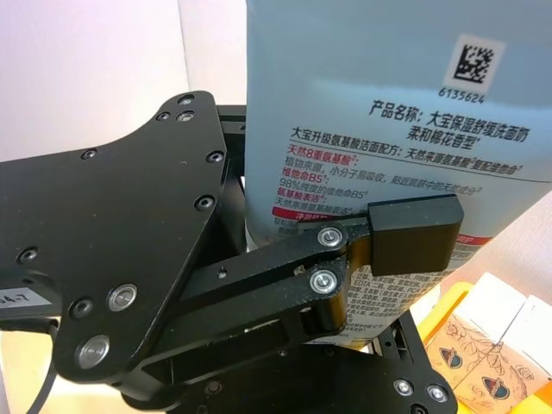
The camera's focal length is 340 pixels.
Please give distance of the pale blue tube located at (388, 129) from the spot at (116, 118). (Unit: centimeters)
61.7 cm.
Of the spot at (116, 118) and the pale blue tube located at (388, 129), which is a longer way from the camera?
The spot at (116, 118).
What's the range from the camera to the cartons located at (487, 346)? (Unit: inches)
10.1 in.
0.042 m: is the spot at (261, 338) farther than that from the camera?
Yes.
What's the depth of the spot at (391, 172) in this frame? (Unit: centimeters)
6.9 cm.
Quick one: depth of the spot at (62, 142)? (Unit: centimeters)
54.5 cm.
